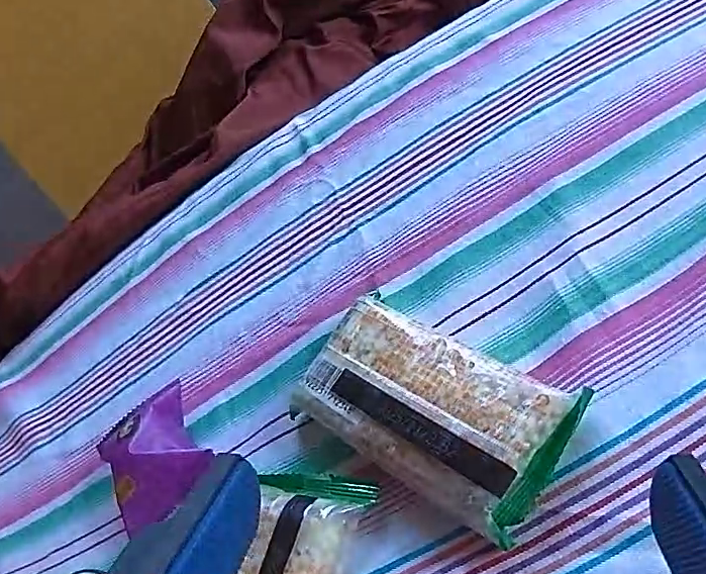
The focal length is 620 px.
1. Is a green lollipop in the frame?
no
2. Estimate depth: point (529, 481). Roughly is fine.
17 centimeters
3. For this image, is point (63, 169) less than 40 centimeters away from the camera?
no
4. Let me know the depth of the purple wrapper. Roughly is fine.
24 centimeters
